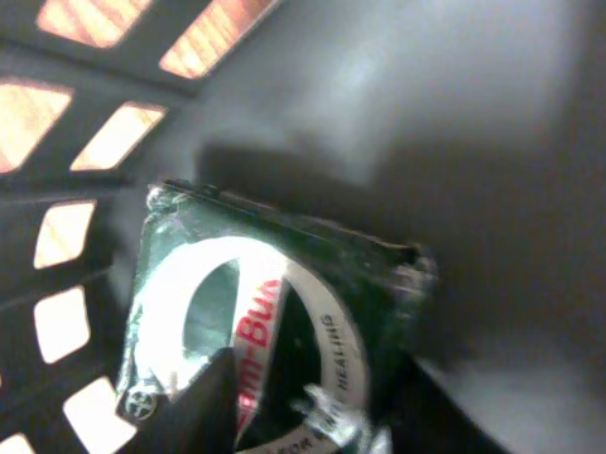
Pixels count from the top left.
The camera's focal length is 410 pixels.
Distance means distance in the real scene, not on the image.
As the crow flies, the point at 258,285 to the point at 178,304 is 2.1 cm.
From the lens, the point at 332,107 is about 9.6 cm away.
In this image, the depth of the point at 258,285 is roughly 8.2 cm.
